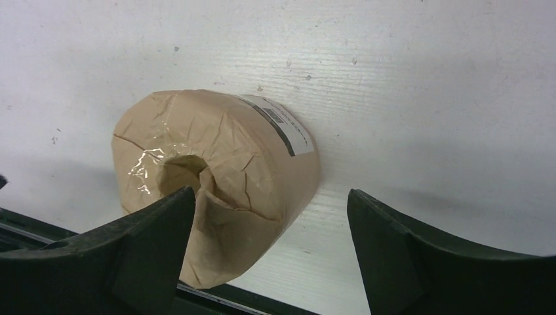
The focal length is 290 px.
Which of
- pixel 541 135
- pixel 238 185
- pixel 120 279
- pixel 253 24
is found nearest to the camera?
pixel 120 279

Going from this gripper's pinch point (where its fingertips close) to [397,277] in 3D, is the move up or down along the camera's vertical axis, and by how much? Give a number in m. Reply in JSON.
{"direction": "down", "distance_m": 0.019}

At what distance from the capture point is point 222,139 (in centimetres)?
13.9

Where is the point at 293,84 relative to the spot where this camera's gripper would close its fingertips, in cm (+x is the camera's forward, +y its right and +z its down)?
(9.0, 1.8, -7.9)

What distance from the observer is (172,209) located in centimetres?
11.6

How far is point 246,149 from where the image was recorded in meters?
0.137

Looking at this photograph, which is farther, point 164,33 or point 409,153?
point 164,33

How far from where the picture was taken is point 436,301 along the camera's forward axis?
0.068m

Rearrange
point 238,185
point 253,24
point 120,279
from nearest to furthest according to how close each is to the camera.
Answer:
point 120,279 → point 238,185 → point 253,24

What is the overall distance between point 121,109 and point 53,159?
0.414 ft

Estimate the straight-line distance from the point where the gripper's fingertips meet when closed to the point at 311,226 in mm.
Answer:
115

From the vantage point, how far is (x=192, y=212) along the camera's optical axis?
0.467 ft

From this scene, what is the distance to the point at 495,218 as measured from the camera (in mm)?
206

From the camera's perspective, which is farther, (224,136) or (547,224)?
(547,224)

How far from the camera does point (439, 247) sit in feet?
0.229

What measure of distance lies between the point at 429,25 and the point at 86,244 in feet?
0.779

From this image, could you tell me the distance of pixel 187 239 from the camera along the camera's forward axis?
13.6 cm

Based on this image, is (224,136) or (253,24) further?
(253,24)

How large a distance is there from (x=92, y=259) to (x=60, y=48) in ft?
1.152

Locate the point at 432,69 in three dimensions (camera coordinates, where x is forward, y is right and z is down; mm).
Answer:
(206, 114, -64)

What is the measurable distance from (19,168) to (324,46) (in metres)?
0.407

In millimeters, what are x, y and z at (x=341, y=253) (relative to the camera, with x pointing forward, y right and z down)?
(245, 56, 83)

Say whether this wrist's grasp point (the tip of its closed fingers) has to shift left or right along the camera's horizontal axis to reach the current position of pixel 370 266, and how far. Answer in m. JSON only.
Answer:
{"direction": "right", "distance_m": 0.041}

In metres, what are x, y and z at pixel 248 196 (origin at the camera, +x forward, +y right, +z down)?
(0.137, -0.013, 0.019)

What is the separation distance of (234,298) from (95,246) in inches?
9.75

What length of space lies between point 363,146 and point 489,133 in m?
0.087

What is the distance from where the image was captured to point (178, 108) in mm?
146
